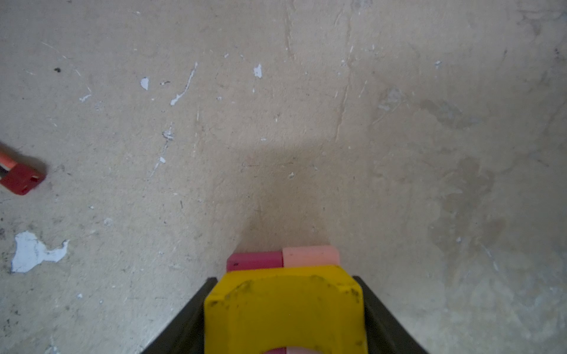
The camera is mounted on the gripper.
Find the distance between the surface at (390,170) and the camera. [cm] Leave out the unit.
12.4
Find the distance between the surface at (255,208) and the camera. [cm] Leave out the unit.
11.9
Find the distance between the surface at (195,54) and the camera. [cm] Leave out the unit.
12.8
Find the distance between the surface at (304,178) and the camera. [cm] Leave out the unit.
12.1
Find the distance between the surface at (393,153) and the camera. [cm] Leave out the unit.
12.5
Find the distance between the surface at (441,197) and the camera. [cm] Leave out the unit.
12.3
